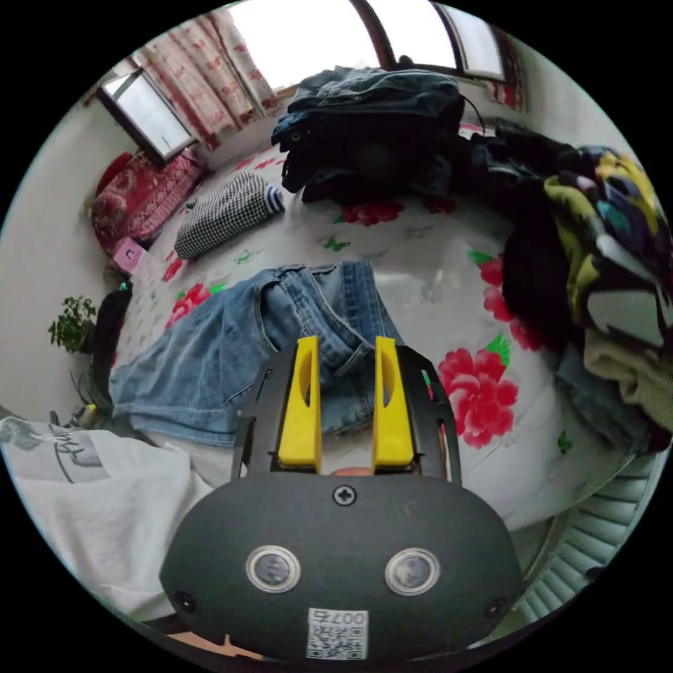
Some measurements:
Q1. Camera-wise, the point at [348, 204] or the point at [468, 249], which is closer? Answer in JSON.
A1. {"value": "point at [468, 249]"}

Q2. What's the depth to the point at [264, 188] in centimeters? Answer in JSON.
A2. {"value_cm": 45.5}

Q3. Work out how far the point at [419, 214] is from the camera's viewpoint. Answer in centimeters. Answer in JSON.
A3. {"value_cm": 36.3}

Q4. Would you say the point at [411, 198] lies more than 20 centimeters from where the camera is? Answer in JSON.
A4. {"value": true}

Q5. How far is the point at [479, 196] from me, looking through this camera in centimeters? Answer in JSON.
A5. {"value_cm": 34.6}

